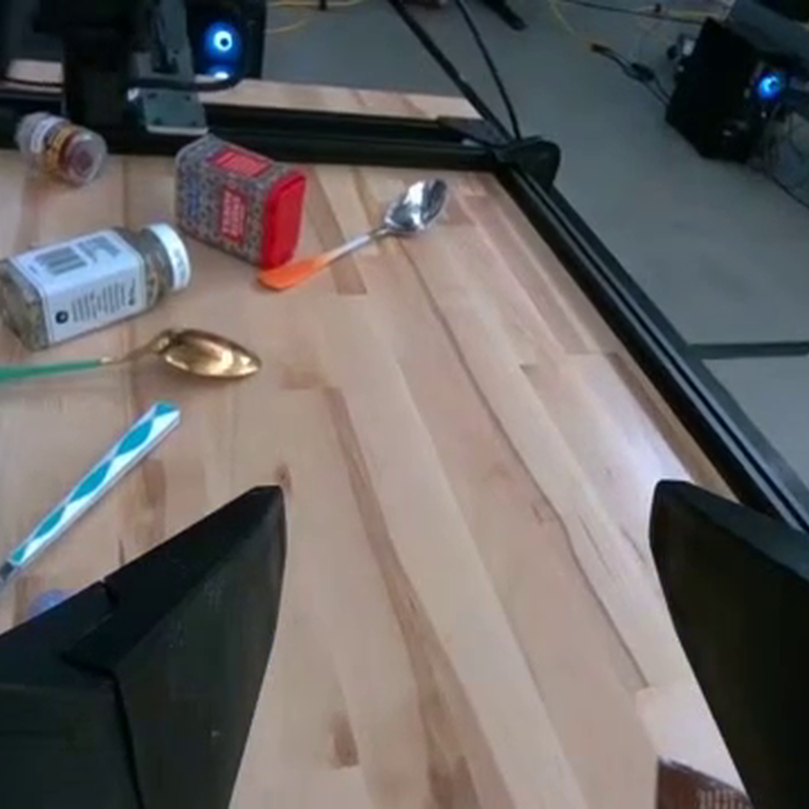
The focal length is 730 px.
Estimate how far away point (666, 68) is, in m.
4.130
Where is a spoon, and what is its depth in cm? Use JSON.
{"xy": [412, 212], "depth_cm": 60.0}
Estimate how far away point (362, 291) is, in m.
0.540
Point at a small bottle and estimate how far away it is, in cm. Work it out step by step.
Pixel: (77, 284)
Edges: (1, 310), (186, 254)
Span in the image = √((186 − 1)² + (310 − 254)²) = 193 px
Physical span ≈ 11.2 cm
Depth = focal length × physical span / span in the image = 730 × 11.2 / 193 = 42.4 cm
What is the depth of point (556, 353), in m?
0.533
